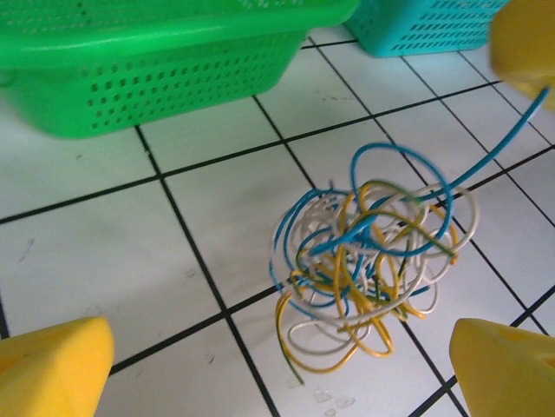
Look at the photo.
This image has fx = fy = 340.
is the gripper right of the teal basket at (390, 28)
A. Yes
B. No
B
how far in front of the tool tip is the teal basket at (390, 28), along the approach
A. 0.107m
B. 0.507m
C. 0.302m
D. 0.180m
C
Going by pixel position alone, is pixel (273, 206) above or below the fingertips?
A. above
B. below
A
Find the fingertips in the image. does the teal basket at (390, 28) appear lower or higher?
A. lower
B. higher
B
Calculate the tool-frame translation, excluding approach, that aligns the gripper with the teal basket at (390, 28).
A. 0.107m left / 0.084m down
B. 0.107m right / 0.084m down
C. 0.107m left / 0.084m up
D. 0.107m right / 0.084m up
D
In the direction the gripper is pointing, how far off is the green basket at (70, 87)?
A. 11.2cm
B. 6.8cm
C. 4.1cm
A
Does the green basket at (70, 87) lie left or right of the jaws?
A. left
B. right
A
